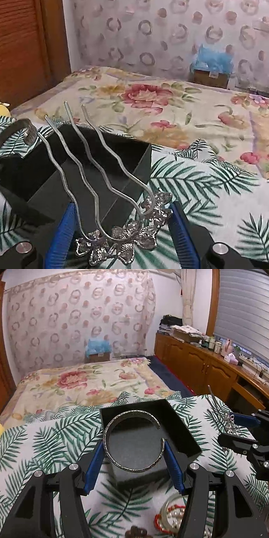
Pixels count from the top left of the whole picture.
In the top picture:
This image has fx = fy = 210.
<question>Depth estimate for the silver hair fork seen at x=119, y=237, please. Use inches.</question>
<answer>About 4.7 in.</answer>
<question>Find the depth of the point at x=223, y=14. Use inches.</question>
<answer>About 61.1 in.</answer>
<question>Along the viewing direction, how far away is the point at x=215, y=77? Use inches.</question>
<answer>About 65.0 in.</answer>
<question>Can you estimate how far the silver hair fork seen at x=119, y=237 is from the point at x=73, y=20? Use inches.</question>
<answer>About 93.5 in.</answer>
<question>Give me the depth of the point at x=265, y=220. Use inches.</question>
<answer>About 8.1 in.</answer>
